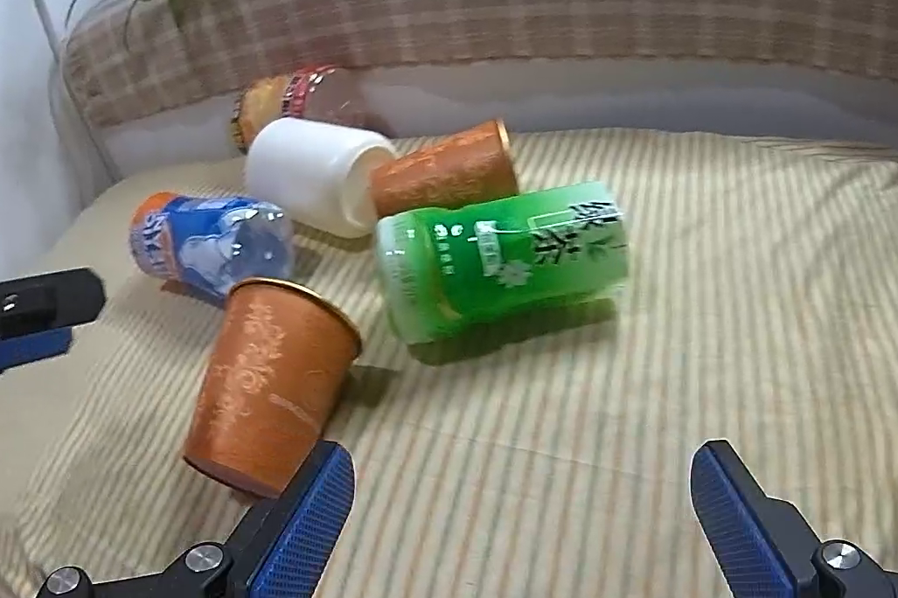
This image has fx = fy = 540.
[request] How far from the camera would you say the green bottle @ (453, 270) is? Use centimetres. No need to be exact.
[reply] Around 24cm.
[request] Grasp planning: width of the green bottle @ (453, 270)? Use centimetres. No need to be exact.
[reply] Around 5cm.
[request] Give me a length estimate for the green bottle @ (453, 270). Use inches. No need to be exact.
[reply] Around 5in.
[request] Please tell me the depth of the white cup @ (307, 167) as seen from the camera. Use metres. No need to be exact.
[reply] Around 0.31m.
